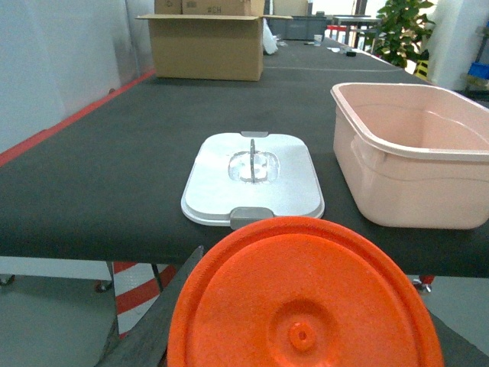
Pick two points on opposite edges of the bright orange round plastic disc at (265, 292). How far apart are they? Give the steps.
Real size ≈ 5.1 cm
Edges: (181, 292), (416, 292)
Size in pixels = 416 - 181 = 235 px
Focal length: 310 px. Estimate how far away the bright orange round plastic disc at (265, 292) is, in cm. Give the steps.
Depth = focal length · real size / size in pixels = 310 · 5.1 / 235 = 6.7 cm
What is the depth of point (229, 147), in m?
0.69
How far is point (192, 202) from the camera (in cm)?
50.4
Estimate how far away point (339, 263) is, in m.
0.07
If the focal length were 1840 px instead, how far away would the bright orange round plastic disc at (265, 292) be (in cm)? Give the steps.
Depth = focal length · real size / size in pixels = 1840 · 5.1 / 235 = 39.9 cm
